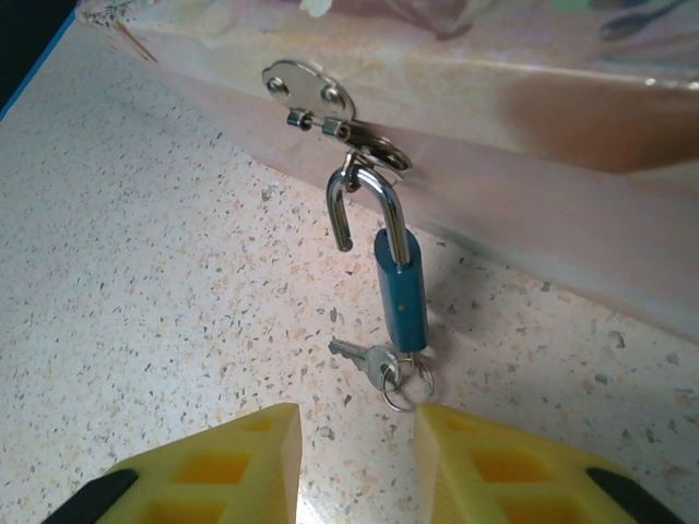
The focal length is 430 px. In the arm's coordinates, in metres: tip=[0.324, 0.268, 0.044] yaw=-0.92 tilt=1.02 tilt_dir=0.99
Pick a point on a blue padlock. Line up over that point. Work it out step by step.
Blue padlock: pixel (397, 248)
Spot straight below the gripper: (415, 438)
Gap right in the picture ≈ 0.016 m, after correcting for the viewing angle (in raw pixels, the point is left of the landing spot)
Gap up in the picture ≈ 0.034 m
Picture right, in the arm's axes = (cos(yaw), sin(yaw)) = (cos(-0.92), sin(-0.92)) = (0.606, -0.796)
Picture up, in the arm's axes = (-sin(yaw), cos(yaw)) = (0.796, 0.606)
Move = gap right × picture right + gap up × picture up = 0.016 × (0.606, -0.796) + 0.034 × (0.796, 0.606) = (0.037, 0.008) m
Target = tip + move = (0.324, 0.268) + (0.037, 0.008) = (0.361, 0.276) m
Distance to move = √(0.037² + 0.008²) = 0.038 m
Lined up to begin with (within 0.02 m)? 0.038 ≥ 0.02, so no
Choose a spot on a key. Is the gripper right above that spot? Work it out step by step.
Key: pixel (372, 360)
Spot straight below the gripper: (415, 438)
Gap right in the picture ≈ -0.012 m
Gap up in the picture ≈ 0.023 m
Picture right, in the arm's axes = (cos(yaw), sin(yaw)) = (cos(-0.92), sin(-0.92)) = (0.606, -0.796)
Picture up, in the arm's axes = (-sin(yaw), cos(yaw)) = (0.796, 0.606)
Move = gap right × picture right + gap up × picture up = -0.012 × (0.606, -0.796) + 0.023 × (0.796, 0.606) = (0.011, 0.023) m
Target = tip + move = (0.324, 0.268) + (0.011, 0.023) = (0.335, 0.291) m
Distance to move = √(0.011² + 0.023²) = 0.025 m
Lined up (within 0.02 m)? 0.025 ≥ 0.02, so no
